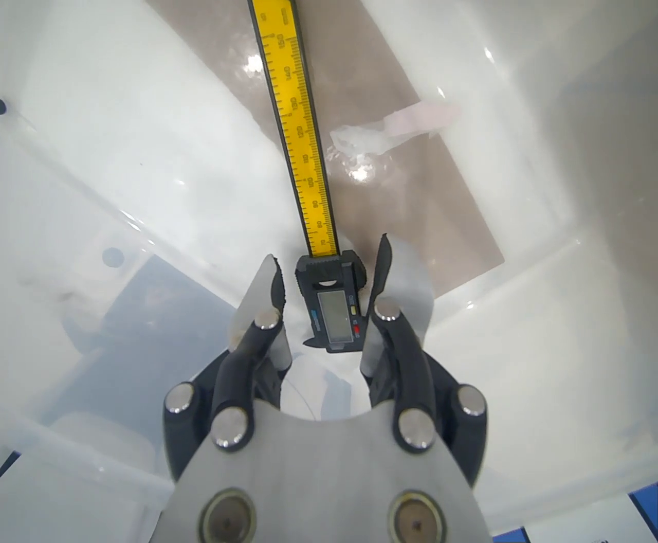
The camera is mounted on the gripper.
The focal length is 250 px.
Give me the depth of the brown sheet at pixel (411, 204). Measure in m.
approximately 0.122 metres
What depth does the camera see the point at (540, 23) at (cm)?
approximately 8.2 centimetres
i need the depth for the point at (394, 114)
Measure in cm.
approximately 10.1 centimetres
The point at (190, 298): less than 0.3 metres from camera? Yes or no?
yes
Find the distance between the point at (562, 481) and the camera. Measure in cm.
approximately 34.5 centimetres
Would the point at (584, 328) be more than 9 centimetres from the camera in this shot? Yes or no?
yes
